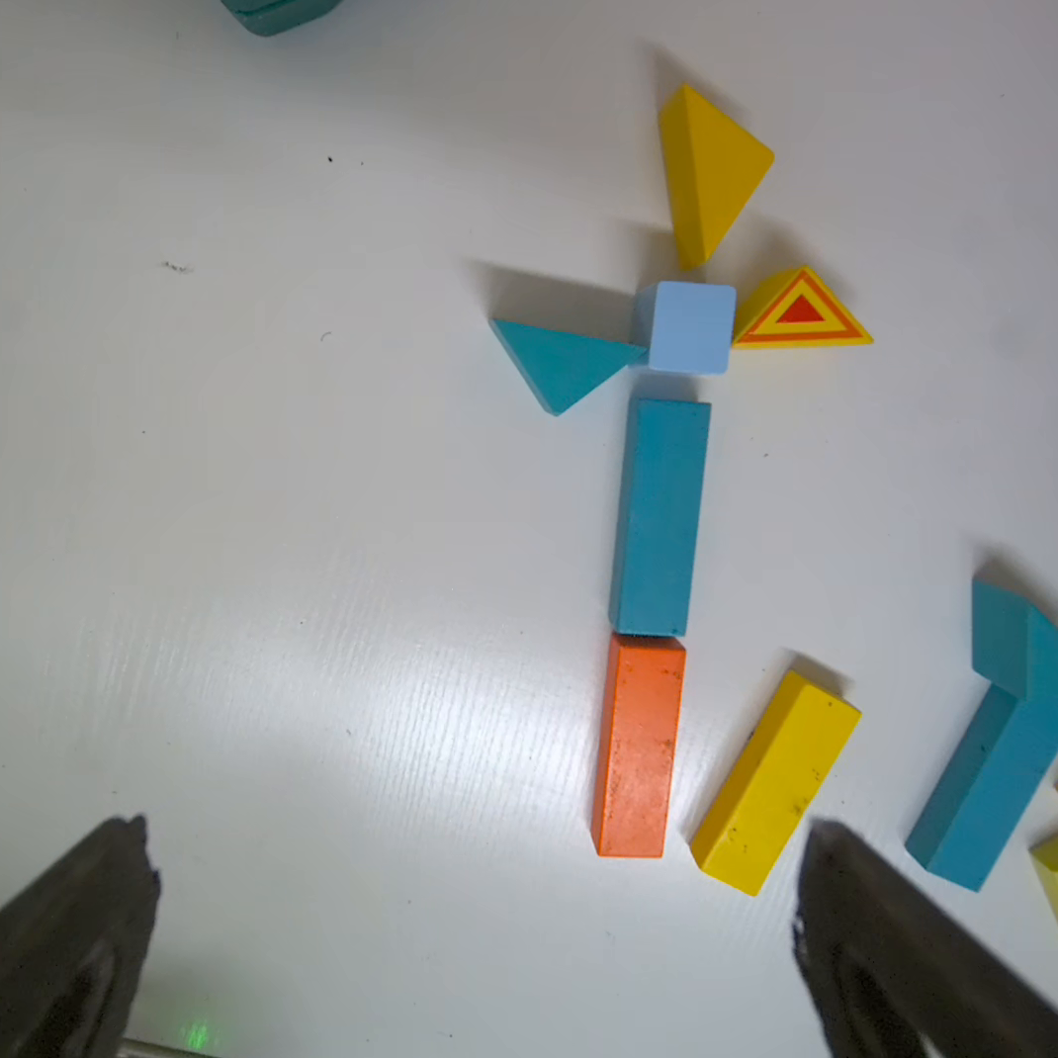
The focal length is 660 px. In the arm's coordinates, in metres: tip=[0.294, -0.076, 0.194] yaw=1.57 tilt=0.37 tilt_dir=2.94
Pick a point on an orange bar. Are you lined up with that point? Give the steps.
Orange bar: at (645, 661)
Spot straight below the gripper: (442, 559)
Offset right in the image ~ 0.083 m
Offset up in the image ~ -0.038 m
Image right, in the arm's axes = (cos(yaw), sin(yaw)) = (cos(1.57), sin(1.57)) = (0.001, 1.000)
Image up, in the arm's axes = (-sin(yaw), cos(yaw)) = (-1.000, 0.001)
Move = offset right * image right + offset up * image up = 0.083 * (0.001, 1.000) + (-0.038) * (-1.000, 0.001) = (0.038, 0.083) m
Target = tip + move = (0.294, -0.076) + (0.038, 0.083) = (0.332, 0.007) m
Length of the move = sqrt(0.038**2 + 0.083**2) = 0.091 m
Lined up (within 0.02 m)? 0.091 >= 0.02, so no
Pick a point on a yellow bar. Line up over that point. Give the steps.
Yellow bar: at (803, 732)
Spot straight below the gripper: (442, 559)
Offset right in the image ~ 0.153 m
Offset up in the image ~ -0.069 m
Image right, in the arm's axes = (cos(yaw), sin(yaw)) = (cos(1.57), sin(1.57)) = (0.001, 1.000)
Image up, in the arm's axes = (-sin(yaw), cos(yaw)) = (-1.000, 0.001)
Move = offset right * image right + offset up * image up = 0.153 * (0.001, 1.000) + (-0.069) * (-1.000, 0.001) = (0.069, 0.153) m
Target = tip + move = (0.294, -0.076) + (0.069, 0.153) = (0.363, 0.077) m
Length of the move = sqrt(0.069**2 + 0.153**2) = 0.168 m
Already lined up (within 0.02 m)? 0.168 >= 0.02, so no
